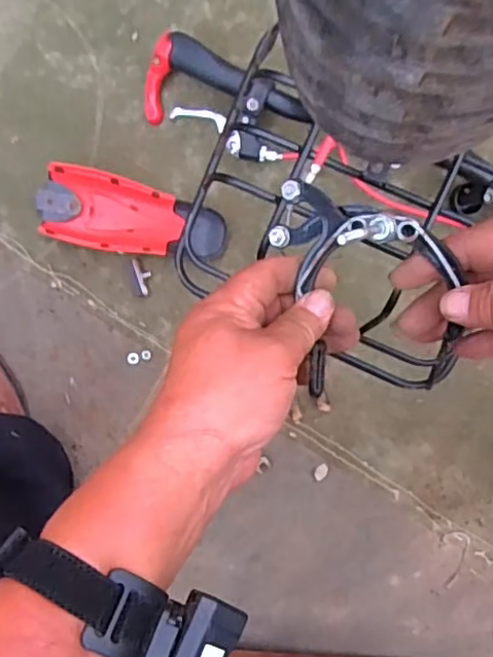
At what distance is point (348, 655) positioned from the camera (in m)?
0.685

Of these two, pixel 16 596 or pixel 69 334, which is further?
pixel 69 334

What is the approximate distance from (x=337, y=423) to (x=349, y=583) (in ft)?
0.600

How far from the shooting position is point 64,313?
0.742 m

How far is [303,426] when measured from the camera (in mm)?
716

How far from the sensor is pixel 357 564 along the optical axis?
698 millimetres

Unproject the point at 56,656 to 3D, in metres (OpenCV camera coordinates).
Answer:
(-0.078, 0.134, 0.247)

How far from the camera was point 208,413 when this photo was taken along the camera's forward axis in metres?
0.303

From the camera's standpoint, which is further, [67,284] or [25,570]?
[67,284]

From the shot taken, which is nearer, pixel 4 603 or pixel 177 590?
pixel 4 603

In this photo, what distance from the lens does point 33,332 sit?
2.439ft

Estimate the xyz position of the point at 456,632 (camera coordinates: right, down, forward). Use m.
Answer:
(0.233, 0.337, 0.675)

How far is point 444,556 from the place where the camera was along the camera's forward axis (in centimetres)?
69.0

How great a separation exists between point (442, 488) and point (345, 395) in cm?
15.0

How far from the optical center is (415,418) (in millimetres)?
710

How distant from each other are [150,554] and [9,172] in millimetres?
584

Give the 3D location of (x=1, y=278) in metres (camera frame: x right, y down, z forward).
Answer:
(-0.278, -0.054, 0.745)

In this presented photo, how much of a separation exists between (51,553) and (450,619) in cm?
55.8

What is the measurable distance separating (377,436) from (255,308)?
411mm

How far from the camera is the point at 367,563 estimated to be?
2.286 ft

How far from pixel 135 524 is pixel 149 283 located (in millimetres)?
474
